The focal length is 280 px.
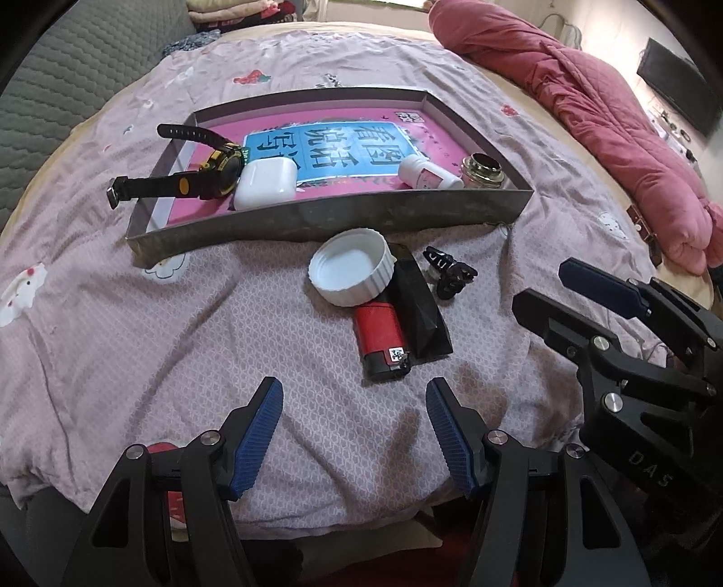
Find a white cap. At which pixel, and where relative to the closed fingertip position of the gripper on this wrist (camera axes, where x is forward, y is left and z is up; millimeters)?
(350, 267), offset (31, 3, 60)

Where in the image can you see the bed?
(113, 316)

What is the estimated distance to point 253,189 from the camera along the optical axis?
16.8 centimetres

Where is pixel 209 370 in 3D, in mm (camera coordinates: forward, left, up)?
(138, 82, -34)

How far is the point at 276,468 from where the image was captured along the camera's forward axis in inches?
4.77

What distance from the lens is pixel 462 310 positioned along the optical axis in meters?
0.175

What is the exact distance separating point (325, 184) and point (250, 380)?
15.2 centimetres

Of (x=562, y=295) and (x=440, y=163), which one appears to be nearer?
(x=562, y=295)

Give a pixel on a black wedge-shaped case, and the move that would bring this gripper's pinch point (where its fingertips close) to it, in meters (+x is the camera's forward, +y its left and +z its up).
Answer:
(418,307), offset (0.022, -0.034, 0.036)

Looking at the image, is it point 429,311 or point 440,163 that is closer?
point 429,311

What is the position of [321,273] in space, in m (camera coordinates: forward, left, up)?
(0.166, 0.022, 0.021)

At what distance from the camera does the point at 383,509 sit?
0.115 m

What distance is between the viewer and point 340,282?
0.515 feet

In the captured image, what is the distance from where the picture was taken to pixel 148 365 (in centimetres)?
12.6

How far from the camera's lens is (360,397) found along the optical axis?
0.140 metres

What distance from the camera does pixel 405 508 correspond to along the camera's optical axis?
0.381ft

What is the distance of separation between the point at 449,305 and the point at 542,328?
3.02 inches

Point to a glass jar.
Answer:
[484, 170]

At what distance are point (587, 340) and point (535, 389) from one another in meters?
0.075

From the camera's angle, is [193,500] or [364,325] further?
[364,325]

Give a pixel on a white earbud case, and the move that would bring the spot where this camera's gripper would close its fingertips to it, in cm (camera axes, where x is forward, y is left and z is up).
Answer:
[267, 183], offset (4.1, 6.1, 12.1)

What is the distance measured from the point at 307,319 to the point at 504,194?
0.551 feet

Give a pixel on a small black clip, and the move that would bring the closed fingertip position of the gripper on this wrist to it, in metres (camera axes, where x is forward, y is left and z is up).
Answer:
[450, 273], offset (0.042, -0.061, 0.058)
